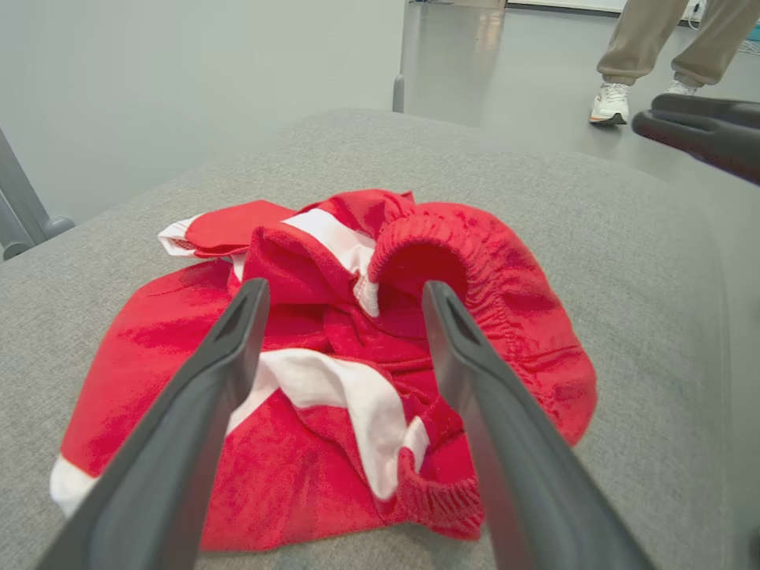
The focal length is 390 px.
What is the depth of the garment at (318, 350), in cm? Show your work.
True span ~ 14.1 cm
Edges: (311, 205), (328, 536)
Span in pixels = sqrt((328 - 311)**2 + (536 - 205)**2) = 331 px
Depth = focal length * true span / span in pixels = 390 * 14.1 / 331 = 16.6 cm
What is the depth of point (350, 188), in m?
0.351
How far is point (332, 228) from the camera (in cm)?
18.2
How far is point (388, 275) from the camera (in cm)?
16.3
